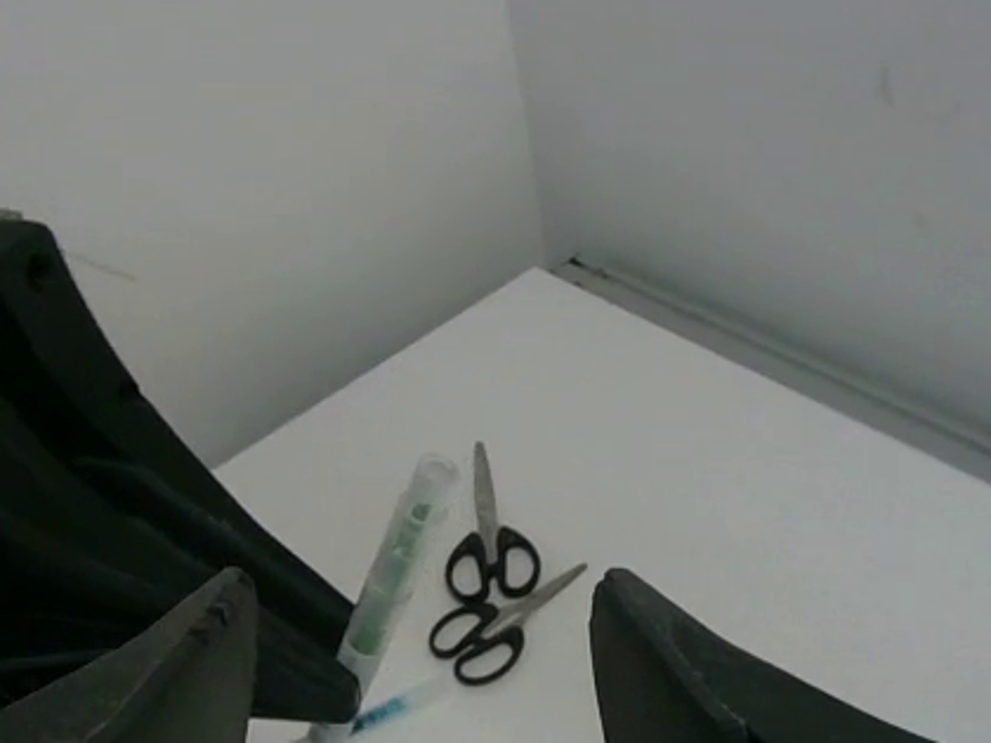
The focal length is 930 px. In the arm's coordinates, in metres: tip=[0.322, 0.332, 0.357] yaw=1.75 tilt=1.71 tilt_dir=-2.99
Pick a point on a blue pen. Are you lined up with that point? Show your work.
Blue pen: pixel (421, 694)
Going straight down, the gripper lands: below the picture
Error right in the picture ≈ -0.082 m
Error up in the picture ≈ 0.237 m
Picture right, in the arm's axes = (cos(yaw), sin(yaw)) = (cos(1.75), sin(1.75)) = (-0.178, 0.984)
Picture up, in the arm's axes = (-sin(yaw), cos(yaw)) = (-0.984, -0.178)
Move = error right · picture right + error up · picture up = -0.082 · (-0.178, 0.984) + 0.237 · (-0.984, -0.178) = (-0.219, -0.123) m
New position = tip + move = (0.322, 0.332) + (-0.219, -0.123) = (0.103, 0.209) m
Distance to move = √((-0.219)² + (-0.123)²) = 0.251 m
Lined up (within 0.02 m)? 0.251 ≥ 0.02, so no
